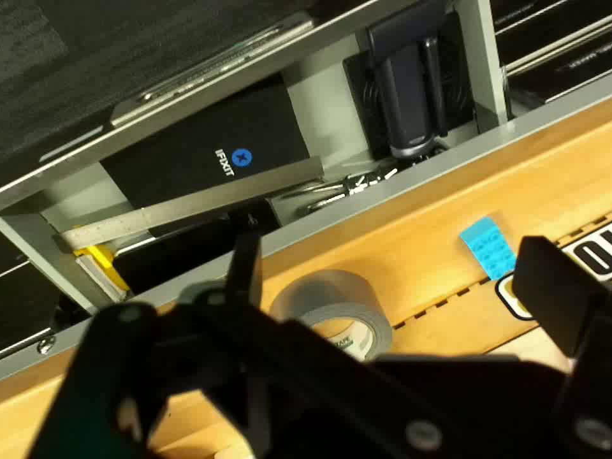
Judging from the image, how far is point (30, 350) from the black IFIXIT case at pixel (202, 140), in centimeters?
30.1

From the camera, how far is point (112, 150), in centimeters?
42.6

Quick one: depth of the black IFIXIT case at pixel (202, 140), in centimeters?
48.2

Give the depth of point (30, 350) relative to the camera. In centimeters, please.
51.5

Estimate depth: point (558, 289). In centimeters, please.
13.5

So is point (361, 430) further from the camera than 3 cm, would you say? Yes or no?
yes

